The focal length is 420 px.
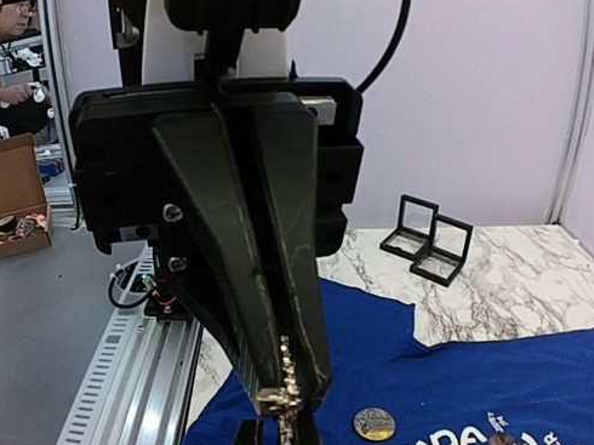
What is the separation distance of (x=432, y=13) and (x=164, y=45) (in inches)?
26.37

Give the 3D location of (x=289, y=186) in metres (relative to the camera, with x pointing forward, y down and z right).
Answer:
(0.106, -0.009, -0.002)

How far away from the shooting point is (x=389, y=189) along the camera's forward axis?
80.1 cm

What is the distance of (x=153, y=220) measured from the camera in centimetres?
14.1

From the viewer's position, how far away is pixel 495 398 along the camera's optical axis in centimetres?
41.3

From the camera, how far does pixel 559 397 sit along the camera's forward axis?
403 mm

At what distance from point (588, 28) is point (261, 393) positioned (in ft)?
3.05

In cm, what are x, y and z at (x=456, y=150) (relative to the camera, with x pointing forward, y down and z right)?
(77.2, -13.8, 31.3)

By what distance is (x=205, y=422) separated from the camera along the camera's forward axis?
37.5 centimetres

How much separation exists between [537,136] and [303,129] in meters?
0.83

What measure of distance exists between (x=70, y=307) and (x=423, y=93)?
68.8 cm

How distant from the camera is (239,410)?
0.40m

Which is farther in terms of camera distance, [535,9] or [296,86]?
[535,9]

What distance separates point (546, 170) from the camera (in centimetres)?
80.0

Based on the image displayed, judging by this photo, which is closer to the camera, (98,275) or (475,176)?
(98,275)

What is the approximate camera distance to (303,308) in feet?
0.30

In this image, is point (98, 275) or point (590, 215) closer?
point (98, 275)

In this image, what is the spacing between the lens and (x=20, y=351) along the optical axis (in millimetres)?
451

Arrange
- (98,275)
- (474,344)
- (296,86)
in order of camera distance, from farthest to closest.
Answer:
1. (98,275)
2. (474,344)
3. (296,86)

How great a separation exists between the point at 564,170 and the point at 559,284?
0.32 m

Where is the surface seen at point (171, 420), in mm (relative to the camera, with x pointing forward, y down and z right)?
(390, 208, -128)

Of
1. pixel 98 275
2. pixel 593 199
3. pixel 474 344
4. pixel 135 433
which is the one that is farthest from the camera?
pixel 593 199

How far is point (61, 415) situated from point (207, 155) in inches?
16.75
